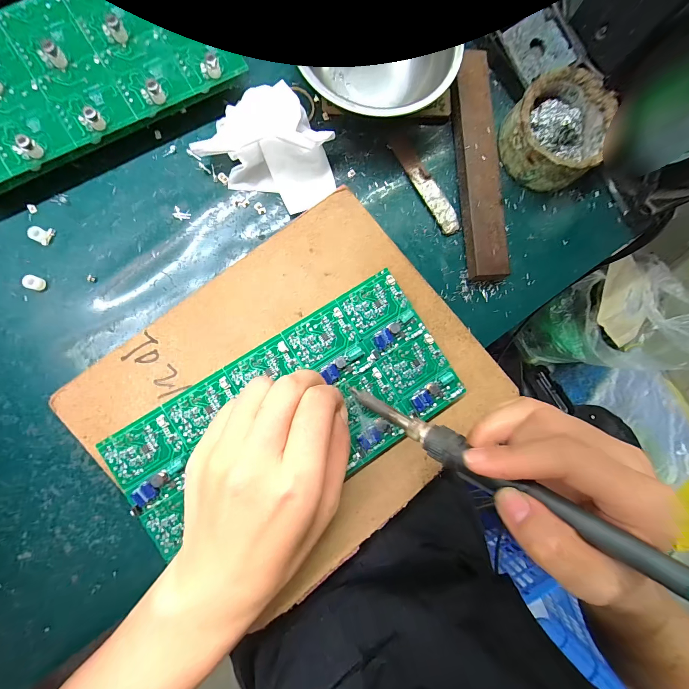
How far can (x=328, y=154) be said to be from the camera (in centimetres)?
25.8

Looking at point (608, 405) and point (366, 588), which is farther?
point (608, 405)

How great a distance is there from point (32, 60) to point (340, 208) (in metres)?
0.235

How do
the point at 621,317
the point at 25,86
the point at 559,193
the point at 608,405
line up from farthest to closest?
the point at 608,405 > the point at 621,317 > the point at 559,193 > the point at 25,86

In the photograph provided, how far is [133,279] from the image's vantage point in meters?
0.232

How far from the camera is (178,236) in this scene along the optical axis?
240mm

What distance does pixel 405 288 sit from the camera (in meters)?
0.240

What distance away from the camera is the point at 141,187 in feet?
0.783

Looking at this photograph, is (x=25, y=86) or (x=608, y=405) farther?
(x=608, y=405)

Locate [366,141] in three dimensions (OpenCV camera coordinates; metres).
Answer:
(0.019, -0.174, 0.266)

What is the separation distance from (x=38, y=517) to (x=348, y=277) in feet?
0.900

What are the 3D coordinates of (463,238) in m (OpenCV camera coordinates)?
(0.101, -0.090, 0.264)

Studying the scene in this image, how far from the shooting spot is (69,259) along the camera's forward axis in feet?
0.755

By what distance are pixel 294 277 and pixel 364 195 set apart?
0.098 meters

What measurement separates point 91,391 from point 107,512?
3.46 inches

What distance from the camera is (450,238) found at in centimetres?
26.4

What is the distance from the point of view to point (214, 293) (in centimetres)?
22.2

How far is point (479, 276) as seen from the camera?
0.251 metres

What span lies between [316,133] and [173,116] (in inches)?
4.52

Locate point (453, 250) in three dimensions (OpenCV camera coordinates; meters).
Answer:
(0.093, -0.080, 0.264)

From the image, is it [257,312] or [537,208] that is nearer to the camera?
[257,312]

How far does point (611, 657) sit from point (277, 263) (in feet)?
1.345

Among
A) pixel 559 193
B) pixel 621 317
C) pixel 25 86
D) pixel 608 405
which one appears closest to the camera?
pixel 25 86
